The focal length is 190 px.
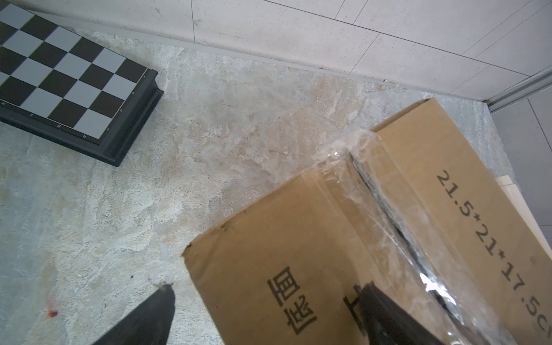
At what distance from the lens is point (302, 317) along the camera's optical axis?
8.3 centimetres

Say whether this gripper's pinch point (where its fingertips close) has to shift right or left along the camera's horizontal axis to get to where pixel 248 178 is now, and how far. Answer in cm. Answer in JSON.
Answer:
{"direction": "left", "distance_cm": 2.8}

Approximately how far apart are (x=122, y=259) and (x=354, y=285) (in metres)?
0.25

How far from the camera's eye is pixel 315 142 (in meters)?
0.34

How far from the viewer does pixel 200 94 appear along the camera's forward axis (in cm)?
30.9

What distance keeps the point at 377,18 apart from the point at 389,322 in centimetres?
43.9

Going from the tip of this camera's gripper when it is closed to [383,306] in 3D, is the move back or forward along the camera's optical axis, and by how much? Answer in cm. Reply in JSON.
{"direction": "back", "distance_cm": 1.9}

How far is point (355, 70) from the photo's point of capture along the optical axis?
1.418 feet

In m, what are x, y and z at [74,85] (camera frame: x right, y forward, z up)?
(-0.228, 0.228, 0.110)

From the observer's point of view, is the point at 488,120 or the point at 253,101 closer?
the point at 253,101

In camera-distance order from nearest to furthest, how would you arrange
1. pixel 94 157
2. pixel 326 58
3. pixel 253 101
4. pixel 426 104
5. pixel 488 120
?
pixel 426 104 → pixel 94 157 → pixel 253 101 → pixel 326 58 → pixel 488 120

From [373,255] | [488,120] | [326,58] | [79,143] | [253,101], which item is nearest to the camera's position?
[373,255]

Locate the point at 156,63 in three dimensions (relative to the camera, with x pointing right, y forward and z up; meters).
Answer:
(-0.174, 0.303, 0.178)

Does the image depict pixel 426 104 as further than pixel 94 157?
No

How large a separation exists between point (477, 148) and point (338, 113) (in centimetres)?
37.7

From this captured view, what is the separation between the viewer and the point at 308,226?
96 millimetres

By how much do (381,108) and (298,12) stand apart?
24.2 cm

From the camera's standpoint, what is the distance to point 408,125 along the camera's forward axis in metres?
0.14

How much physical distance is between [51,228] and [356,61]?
0.56m

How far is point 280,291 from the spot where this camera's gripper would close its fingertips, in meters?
0.01

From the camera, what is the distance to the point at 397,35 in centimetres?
36.6

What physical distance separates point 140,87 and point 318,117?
0.28m

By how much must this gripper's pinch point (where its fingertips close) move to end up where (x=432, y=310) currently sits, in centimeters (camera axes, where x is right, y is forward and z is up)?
(8.5, 0.3, -0.9)

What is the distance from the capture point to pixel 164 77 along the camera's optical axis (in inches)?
11.81

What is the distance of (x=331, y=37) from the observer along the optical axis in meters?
0.36

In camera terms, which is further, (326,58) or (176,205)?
(326,58)

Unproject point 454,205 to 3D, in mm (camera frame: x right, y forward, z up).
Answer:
(122, 125, -13)
